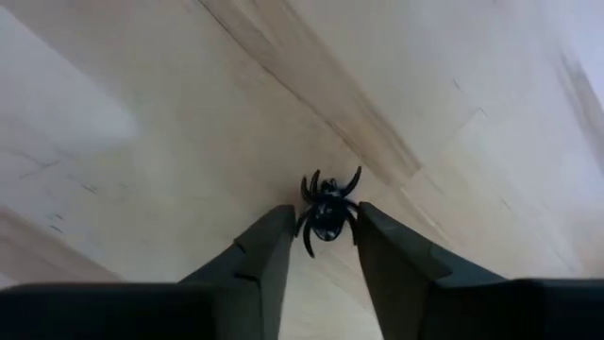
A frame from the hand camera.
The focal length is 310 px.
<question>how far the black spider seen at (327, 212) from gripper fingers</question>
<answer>About 0.005 metres straight-line.</answer>
